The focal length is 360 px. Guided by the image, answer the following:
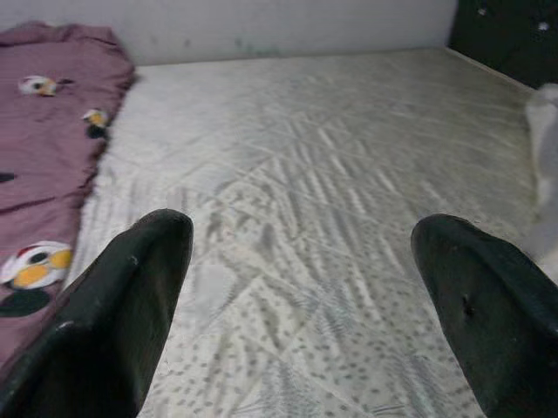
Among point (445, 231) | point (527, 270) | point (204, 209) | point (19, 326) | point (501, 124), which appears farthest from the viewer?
point (501, 124)

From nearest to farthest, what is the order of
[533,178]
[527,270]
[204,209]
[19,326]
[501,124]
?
[527,270], [19,326], [204,209], [533,178], [501,124]

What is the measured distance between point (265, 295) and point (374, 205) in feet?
0.887

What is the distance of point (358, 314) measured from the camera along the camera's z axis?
45.4 cm

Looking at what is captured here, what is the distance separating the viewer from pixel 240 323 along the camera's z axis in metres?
0.448

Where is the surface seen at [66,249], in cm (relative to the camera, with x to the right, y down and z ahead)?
(-32.6, 6.2, 53.9)

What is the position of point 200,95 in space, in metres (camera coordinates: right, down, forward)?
(-0.236, -0.331, 1.036)

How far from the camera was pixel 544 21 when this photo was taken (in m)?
1.001

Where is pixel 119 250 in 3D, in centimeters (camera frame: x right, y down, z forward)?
(-3.3, 0.8, 7.2)

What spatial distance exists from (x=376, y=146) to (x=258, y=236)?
386mm

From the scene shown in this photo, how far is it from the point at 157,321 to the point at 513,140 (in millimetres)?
956

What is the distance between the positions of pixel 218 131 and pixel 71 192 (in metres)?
0.354

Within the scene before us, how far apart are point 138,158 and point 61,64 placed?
0.539 metres

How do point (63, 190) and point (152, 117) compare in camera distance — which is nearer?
point (63, 190)

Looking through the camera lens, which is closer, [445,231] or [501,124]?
[445,231]

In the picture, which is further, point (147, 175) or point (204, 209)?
point (147, 175)

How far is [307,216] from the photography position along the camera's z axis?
1.995ft

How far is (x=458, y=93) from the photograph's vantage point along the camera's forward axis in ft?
3.429

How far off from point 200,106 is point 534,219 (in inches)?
31.78

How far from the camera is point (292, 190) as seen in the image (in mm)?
669

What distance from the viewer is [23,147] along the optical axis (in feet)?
2.498

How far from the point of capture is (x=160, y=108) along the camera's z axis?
0.966 m

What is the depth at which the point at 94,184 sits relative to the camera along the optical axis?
2.274 ft
